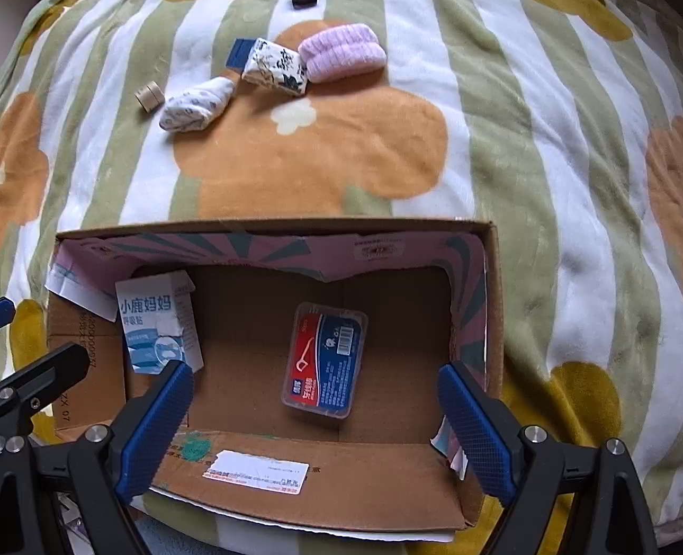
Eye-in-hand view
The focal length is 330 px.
What distance is the floral packet near (275, 66) from the camera at? Answer: 0.252 m
Can you estimate how far the blue-white carton near (155, 329) is from the floral packet near (275, 66)? Answer: 0.255 m
So how far away from us is the blue-white carton near (155, 329) in this picture? Answer: 0.225 m
What depth does the camera see the open cardboard box near (280, 224) at? Answer: 0.162 m
Give me the depth of the green-striped blanket near (550, 179). Answer: 0.228 m
what is distance between the green-striped blanket near (550, 179) and the red-blue floss case near (325, 360) Answer: 0.236 m
Say whether the red-blue floss case near (325, 360) is located less than 0.4 m from the camera that shot this. Reply YES or NO. Answer: YES
